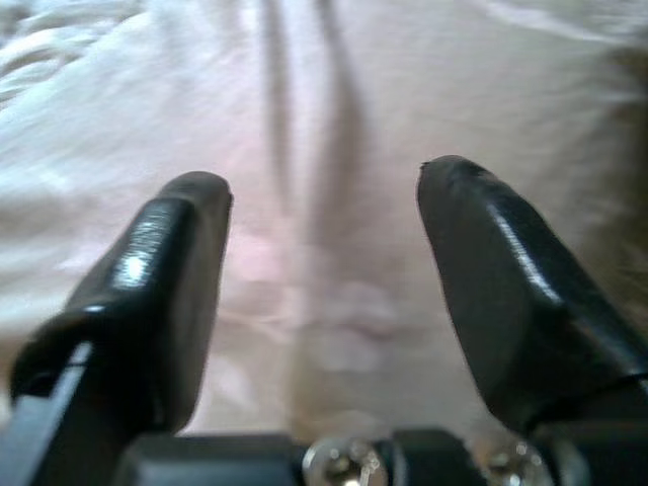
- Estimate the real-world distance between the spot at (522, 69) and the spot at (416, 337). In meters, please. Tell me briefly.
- They're about 0.148 m apart.
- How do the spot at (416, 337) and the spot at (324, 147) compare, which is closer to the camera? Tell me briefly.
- the spot at (416, 337)
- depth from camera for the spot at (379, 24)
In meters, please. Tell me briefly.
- About 0.223 m from the camera.
